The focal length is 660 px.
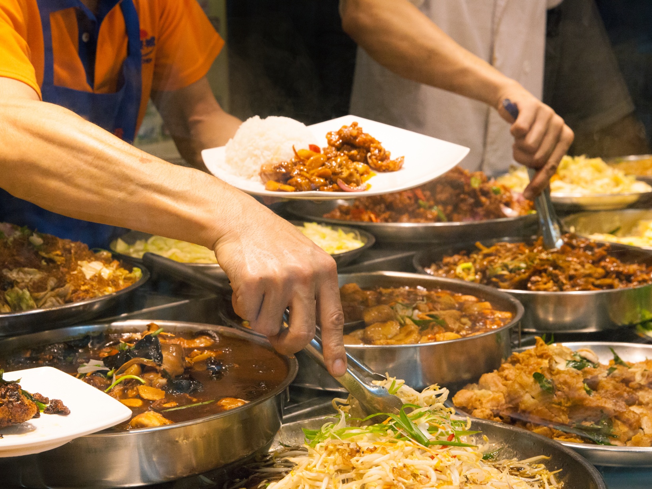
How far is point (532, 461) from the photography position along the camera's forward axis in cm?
160

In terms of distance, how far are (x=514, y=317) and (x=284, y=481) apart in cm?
109

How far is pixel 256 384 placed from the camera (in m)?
1.74

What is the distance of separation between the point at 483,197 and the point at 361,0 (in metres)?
1.22

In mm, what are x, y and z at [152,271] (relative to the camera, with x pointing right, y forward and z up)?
(-648, 2490, -103)

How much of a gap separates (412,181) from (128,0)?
118 cm

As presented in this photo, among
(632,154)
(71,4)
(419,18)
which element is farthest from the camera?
(632,154)

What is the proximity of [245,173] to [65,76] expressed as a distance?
0.74 meters

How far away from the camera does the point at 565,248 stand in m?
2.87

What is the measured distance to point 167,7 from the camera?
2427 mm

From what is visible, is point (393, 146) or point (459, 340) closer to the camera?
point (459, 340)

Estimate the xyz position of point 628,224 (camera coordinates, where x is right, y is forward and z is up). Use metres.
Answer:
(1.61, 3.53, 0.10)

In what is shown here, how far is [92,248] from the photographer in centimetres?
264

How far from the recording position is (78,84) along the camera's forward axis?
2346 mm

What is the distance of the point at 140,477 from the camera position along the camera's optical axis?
4.70ft

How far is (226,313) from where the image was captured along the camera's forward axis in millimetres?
2220

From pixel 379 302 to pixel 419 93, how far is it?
941 millimetres

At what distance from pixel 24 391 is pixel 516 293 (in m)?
1.71

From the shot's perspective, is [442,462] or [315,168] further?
[315,168]

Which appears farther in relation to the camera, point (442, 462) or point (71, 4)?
point (71, 4)

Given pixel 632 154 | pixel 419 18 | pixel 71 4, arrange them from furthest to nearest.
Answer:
pixel 632 154, pixel 419 18, pixel 71 4

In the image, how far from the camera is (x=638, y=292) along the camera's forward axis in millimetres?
2432

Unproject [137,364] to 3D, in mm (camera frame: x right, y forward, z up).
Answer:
(-495, 1751, -317)
